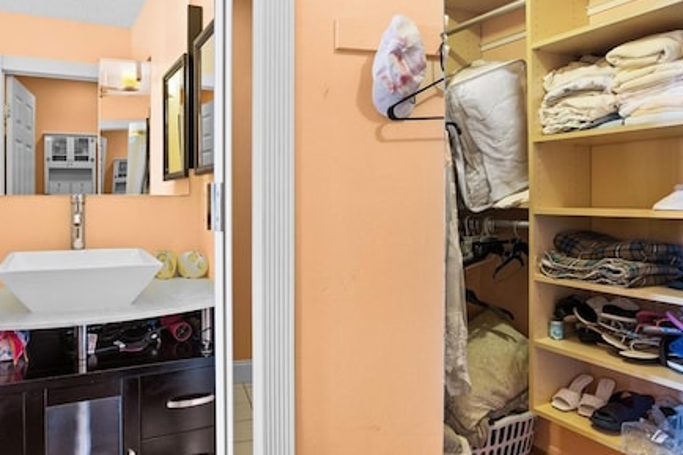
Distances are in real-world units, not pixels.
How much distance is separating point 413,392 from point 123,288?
924 millimetres

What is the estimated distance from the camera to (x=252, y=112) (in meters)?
1.15

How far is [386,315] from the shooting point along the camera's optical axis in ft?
4.28

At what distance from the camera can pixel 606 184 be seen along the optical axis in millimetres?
2165

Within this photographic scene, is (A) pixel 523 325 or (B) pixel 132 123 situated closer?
(B) pixel 132 123

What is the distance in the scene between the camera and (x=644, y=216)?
5.98 ft

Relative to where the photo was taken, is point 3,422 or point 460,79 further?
point 460,79

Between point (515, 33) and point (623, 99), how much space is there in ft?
2.26

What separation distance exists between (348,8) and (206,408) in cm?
131

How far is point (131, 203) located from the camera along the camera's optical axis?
202cm

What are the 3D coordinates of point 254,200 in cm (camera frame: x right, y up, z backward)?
(-22, 7, -116)

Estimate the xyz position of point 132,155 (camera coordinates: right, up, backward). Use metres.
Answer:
(-0.91, 0.32, -2.00)

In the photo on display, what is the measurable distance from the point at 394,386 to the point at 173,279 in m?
1.14

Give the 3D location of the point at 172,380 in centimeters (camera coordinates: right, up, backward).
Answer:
(-56, -50, -152)

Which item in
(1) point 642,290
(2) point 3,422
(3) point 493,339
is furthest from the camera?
(3) point 493,339

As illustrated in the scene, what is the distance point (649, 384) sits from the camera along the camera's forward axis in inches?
79.6

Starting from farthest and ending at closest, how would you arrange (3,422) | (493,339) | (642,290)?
(493,339)
(642,290)
(3,422)

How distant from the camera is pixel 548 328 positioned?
7.03 feet

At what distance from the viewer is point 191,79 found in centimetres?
208

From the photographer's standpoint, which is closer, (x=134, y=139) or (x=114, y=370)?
(x=114, y=370)

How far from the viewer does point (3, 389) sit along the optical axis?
4.24 ft

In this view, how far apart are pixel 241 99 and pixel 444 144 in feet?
1.87

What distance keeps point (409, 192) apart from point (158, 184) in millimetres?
1237
